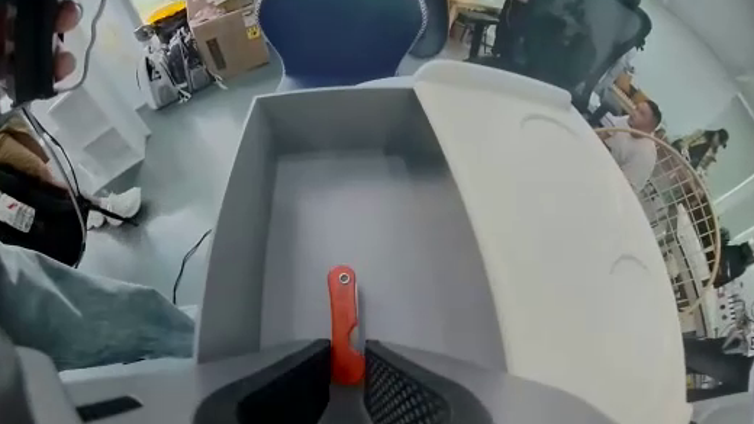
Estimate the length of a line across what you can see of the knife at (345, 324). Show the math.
True size ≈ 5.3 cm
Edge pixels: (343, 266), (349, 384)
Size in the image = √((349 − 343)² + (384 − 266)²) = 118 px
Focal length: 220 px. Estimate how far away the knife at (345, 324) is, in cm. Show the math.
Distance from the camera = focal length × true size ÷ size in the image = 220 × 5.3 ÷ 118 = 9.9 cm
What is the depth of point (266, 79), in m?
1.386
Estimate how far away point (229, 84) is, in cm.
138.0
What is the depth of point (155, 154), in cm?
111.9
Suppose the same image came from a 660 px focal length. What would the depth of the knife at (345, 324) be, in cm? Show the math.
Distance from the camera = focal length × true size ÷ size in the image = 660 × 5.3 ÷ 118 = 29.6 cm
